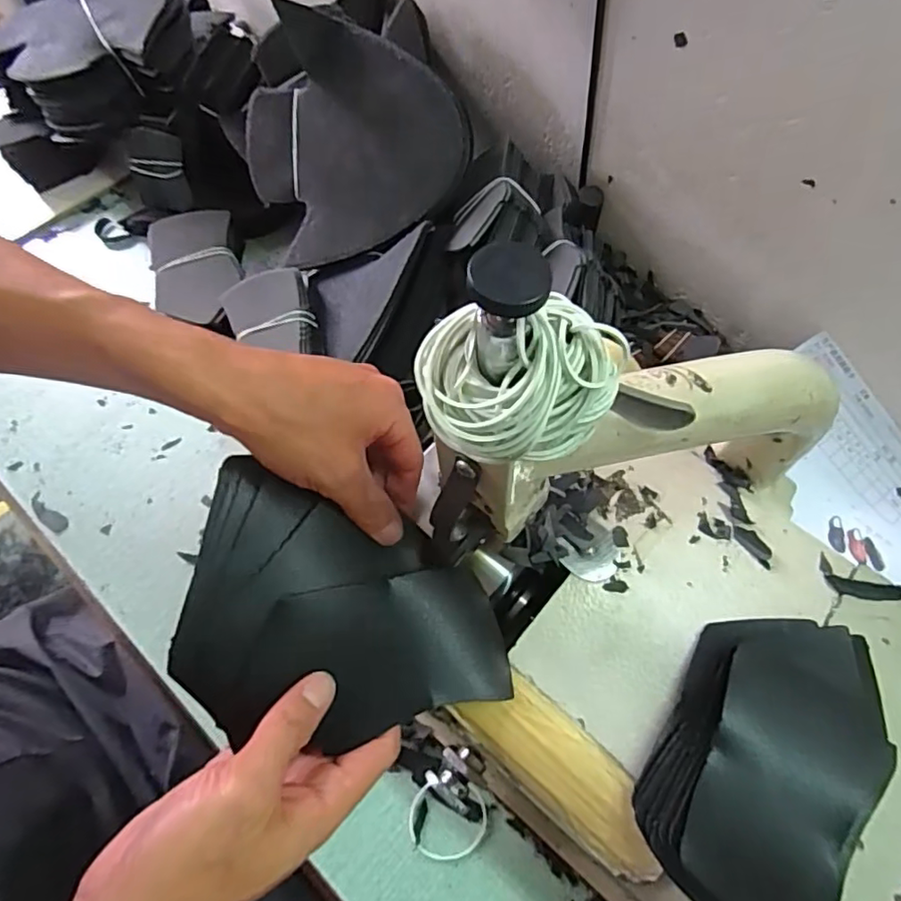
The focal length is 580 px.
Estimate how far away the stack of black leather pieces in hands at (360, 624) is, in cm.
30.3
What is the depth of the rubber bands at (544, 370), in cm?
19.2
